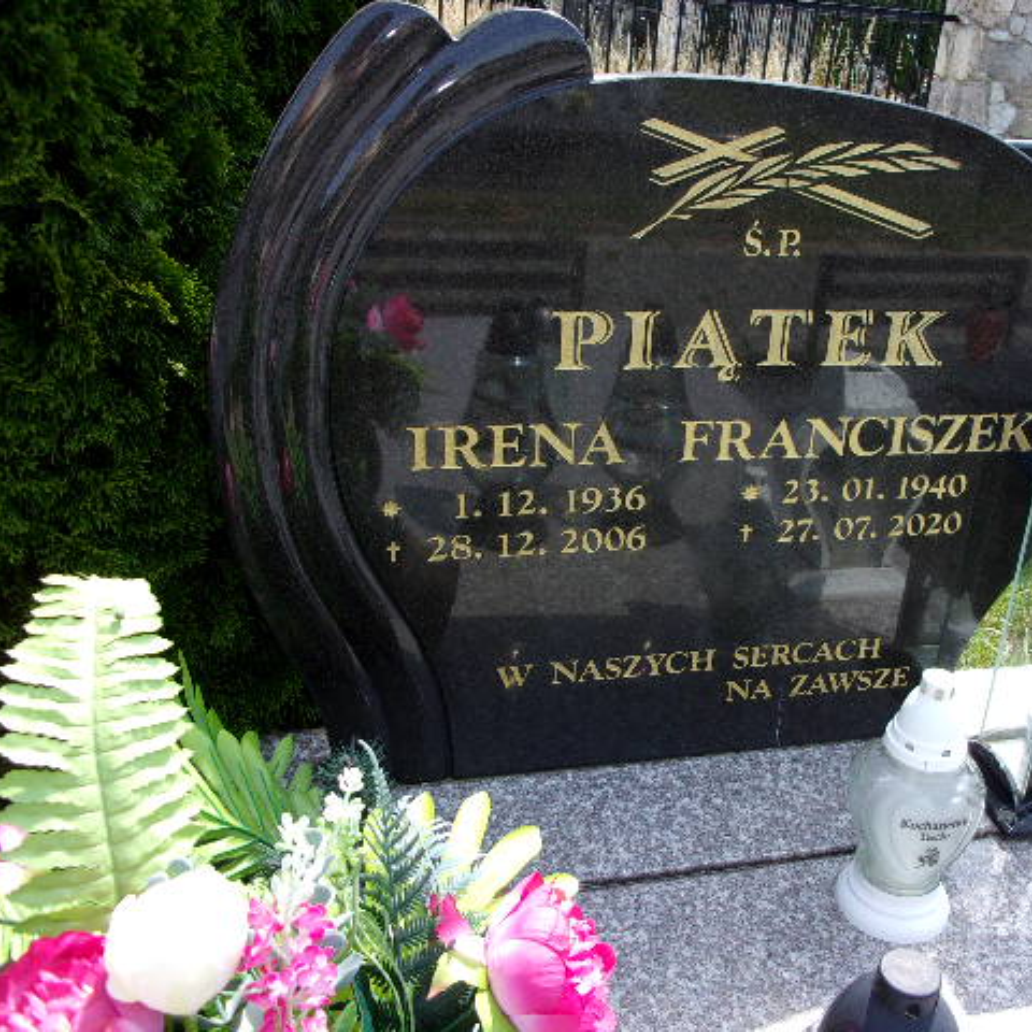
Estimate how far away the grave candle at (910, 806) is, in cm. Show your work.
Edges: (932, 668), (898, 944)
Actual size ≈ 29.5 cm
Size in the image = √((932 - 898)² + (944 - 668)²) = 278 px
Focal length ≈ 1110 px
Distance from the camera = focal length · actual size / size in the image = 1110 · 29.5 / 278 = 117.8 cm
